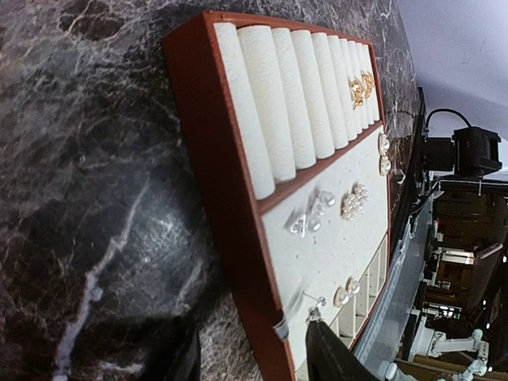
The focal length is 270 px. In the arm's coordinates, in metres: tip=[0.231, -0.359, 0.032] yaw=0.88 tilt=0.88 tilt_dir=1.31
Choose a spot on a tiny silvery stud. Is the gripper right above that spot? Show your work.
Tiny silvery stud: pixel (341, 299)
Spot straight below the gripper: (219, 318)
Error right in the image ~ 0.063 m
Error up in the image ~ -0.009 m, ignoring height (the point only appears above the landing spot because of the viewpoint)
Image right, in the arm's axes = (cos(yaw), sin(yaw)) = (cos(0.88), sin(0.88)) = (0.637, 0.771)
Image up, in the arm's axes = (-sin(yaw), cos(yaw)) = (-0.771, 0.637)
Move = error right * image right + error up * image up = 0.063 * (0.637, 0.771) + (-0.009) * (-0.771, 0.637) = (0.047, 0.043) m
Target = tip + move = (0.231, -0.359) + (0.047, 0.043) = (0.278, -0.316) m
Distance to move = sqrt(0.047**2 + 0.043**2) = 0.064 m
Lined up (within 0.02 m)? 0.064 >= 0.02, so no
